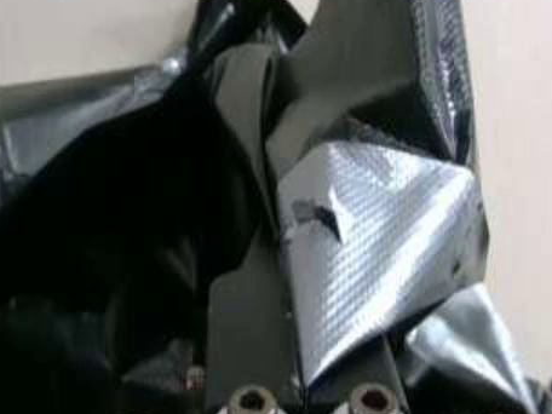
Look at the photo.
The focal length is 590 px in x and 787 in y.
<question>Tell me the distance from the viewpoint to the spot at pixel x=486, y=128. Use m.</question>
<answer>Maybe 0.594 meters.</answer>
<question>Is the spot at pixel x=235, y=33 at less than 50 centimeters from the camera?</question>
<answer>yes</answer>
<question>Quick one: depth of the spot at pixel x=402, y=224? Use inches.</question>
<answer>5.3 inches from the camera.</answer>
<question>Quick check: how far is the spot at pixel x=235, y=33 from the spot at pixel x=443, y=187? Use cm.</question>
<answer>Best guess: 26.2 centimeters.</answer>
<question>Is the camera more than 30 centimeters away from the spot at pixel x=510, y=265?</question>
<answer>yes</answer>
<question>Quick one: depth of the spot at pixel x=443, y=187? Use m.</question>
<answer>It's roughly 0.140 meters from the lens.</answer>
